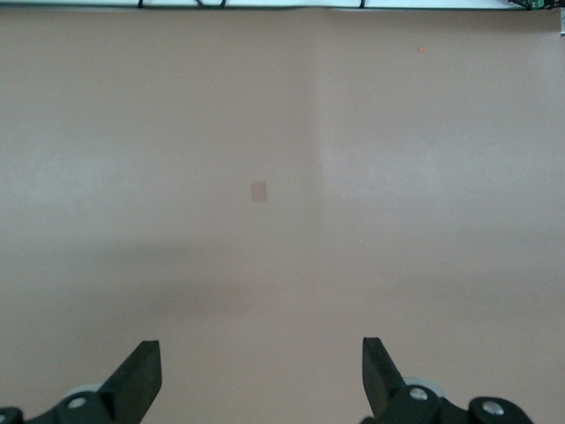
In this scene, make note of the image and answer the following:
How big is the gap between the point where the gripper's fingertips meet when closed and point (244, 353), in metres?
0.42

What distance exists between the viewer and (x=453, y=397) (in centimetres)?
56.3

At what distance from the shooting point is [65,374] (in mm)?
542

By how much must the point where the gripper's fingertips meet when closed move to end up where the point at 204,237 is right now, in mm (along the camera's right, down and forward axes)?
(-117, -29, 374)

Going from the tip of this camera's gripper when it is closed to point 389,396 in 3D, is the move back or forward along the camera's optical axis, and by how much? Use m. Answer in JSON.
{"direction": "back", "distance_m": 0.052}

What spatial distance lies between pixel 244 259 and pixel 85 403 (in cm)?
43.9

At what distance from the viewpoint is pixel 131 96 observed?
1.724ft

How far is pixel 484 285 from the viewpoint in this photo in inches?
21.88

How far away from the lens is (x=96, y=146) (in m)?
0.53

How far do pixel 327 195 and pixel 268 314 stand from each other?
210 mm

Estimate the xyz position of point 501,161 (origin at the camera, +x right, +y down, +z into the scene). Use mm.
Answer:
(349, -88, 547)

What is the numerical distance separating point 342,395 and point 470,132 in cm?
47.3

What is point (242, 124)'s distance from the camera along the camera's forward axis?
1.747ft

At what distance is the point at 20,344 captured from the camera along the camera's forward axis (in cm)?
53.7

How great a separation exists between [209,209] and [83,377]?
338 millimetres

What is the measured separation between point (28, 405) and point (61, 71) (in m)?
0.53

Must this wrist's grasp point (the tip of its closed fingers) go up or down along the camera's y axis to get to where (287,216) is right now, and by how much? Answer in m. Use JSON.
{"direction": "up", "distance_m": 0.061}

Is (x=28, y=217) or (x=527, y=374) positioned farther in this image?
(x=527, y=374)

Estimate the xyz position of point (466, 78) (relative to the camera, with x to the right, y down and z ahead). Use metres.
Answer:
(0.289, -0.219, 0.541)

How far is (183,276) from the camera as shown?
540 mm

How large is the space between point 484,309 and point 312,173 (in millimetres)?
361

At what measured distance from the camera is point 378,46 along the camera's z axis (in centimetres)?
53.5

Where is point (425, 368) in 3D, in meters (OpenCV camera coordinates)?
(0.232, 0.252, 0.559)
